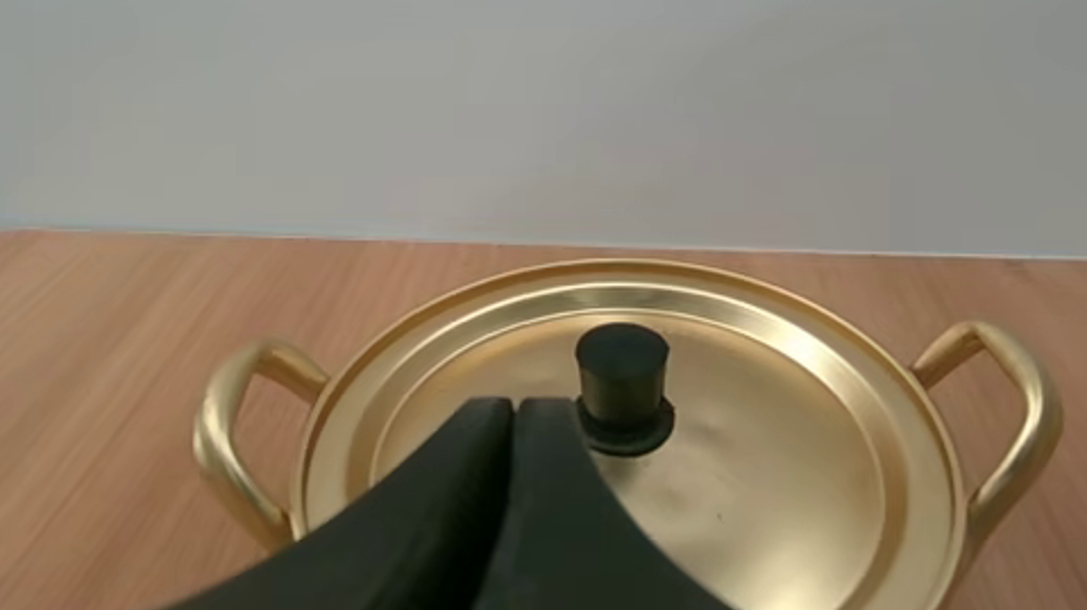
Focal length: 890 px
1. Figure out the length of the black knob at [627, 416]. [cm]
3.2 cm.
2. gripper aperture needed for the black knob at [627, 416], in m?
0.020 m.
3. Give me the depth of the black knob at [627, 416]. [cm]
21.5 cm.
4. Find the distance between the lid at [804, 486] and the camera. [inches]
8.5 in.
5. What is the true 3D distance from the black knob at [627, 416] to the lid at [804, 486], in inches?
1.9 in.
